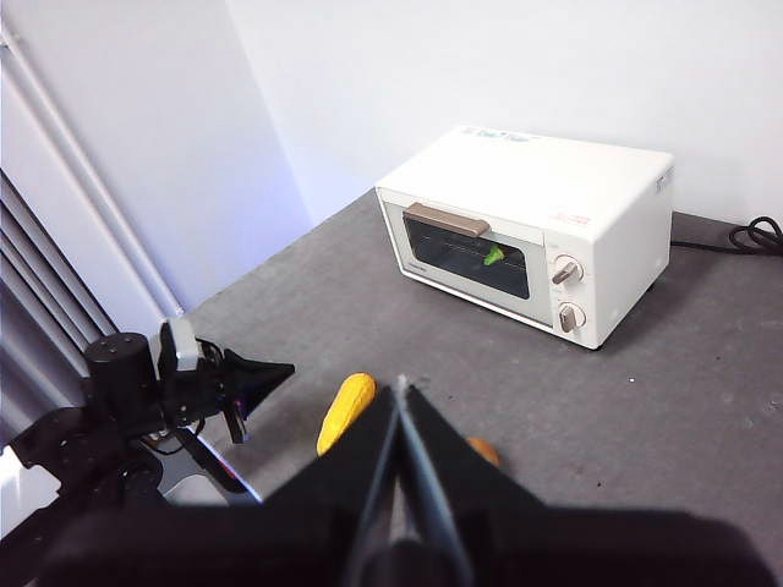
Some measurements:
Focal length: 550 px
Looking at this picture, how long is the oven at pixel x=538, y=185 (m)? It measures roughly 0.415 meters.
